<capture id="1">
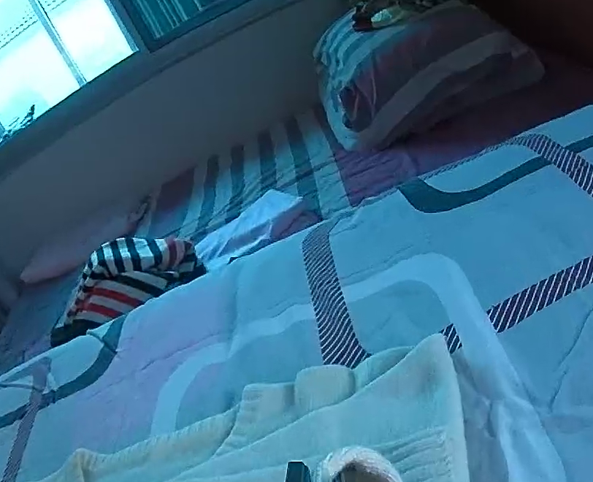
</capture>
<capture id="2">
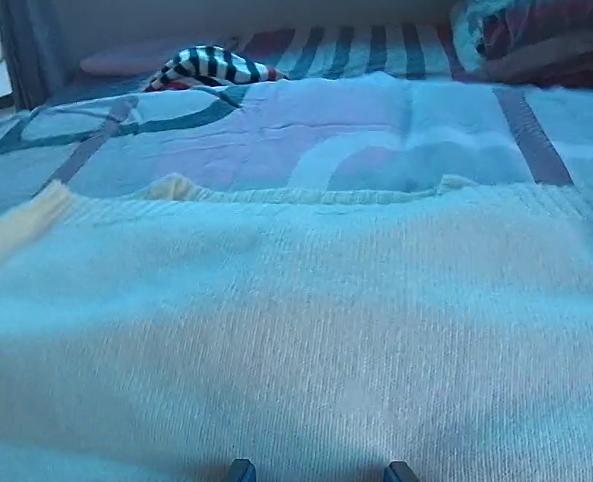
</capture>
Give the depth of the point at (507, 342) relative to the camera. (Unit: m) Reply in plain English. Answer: 0.18 m or so.
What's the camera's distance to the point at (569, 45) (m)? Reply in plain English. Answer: 1.09 m.
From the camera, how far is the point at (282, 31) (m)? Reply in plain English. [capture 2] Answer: 1.84 m from the camera.
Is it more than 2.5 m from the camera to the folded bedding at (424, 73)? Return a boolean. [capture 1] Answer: false
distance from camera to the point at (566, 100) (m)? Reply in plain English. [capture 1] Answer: Roughly 1.09 m.
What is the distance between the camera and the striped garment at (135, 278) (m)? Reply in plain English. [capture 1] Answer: Somewhere near 1.02 m.
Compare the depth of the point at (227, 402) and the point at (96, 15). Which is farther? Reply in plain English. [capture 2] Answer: The point at (96, 15) is deeper.
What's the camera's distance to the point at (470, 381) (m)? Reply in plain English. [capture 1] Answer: Around 0.29 m.
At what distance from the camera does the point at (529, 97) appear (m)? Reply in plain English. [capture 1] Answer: The point at (529, 97) sits about 1.19 m away.
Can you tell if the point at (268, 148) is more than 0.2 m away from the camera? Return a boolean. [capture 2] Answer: true
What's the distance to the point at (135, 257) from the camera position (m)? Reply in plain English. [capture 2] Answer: Around 0.25 m.
